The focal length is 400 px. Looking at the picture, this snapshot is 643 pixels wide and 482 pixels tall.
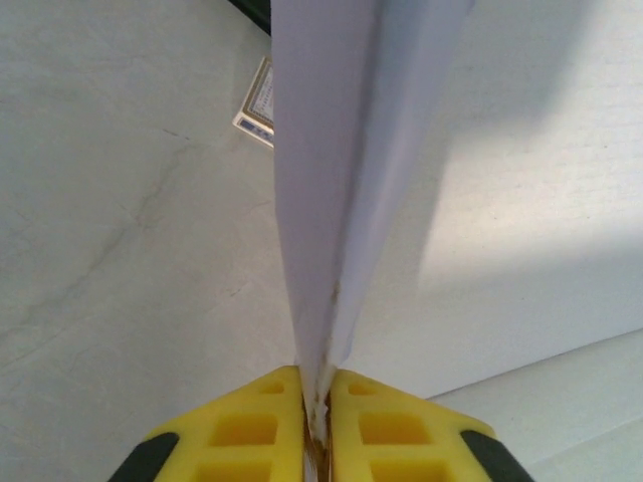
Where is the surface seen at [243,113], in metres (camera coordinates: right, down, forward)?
(-0.051, -0.091, 0.278)

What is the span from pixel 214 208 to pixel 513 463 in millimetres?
236

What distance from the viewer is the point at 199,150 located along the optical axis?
10.65 inches

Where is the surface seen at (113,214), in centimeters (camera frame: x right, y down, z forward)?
(-11.9, -1.6, 23.0)

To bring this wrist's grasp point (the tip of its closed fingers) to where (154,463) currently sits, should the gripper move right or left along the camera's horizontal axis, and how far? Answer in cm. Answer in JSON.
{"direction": "left", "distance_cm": 2.4}

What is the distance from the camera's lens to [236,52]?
12.22 inches

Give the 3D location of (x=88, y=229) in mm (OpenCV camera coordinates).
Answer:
(-128, -7, 221)

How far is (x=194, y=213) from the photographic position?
0.256m

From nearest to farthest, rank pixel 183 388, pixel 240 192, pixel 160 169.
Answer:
pixel 183 388, pixel 160 169, pixel 240 192

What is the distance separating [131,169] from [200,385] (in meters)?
0.137

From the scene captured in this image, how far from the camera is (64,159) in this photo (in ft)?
0.737

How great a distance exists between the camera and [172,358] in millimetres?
225

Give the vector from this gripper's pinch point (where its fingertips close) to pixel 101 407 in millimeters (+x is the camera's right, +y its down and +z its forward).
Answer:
(-111, 50, 108)

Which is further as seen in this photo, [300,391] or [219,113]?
[219,113]

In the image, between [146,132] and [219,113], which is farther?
[219,113]

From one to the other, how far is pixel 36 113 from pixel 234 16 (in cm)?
17.4

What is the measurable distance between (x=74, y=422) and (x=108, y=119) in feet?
0.568

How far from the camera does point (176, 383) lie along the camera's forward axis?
222 millimetres

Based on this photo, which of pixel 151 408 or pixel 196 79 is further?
pixel 196 79

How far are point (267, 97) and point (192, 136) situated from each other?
6.3 centimetres

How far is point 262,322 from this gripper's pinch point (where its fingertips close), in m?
0.172

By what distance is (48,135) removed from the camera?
223 millimetres

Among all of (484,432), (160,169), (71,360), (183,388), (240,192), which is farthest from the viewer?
(240,192)

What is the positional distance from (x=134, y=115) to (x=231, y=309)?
0.140 metres

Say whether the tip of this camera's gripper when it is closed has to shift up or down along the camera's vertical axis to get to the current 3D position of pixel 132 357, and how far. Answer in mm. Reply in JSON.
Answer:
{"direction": "down", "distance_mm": 28}

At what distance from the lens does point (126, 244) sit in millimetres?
229

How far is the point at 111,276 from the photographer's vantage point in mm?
220
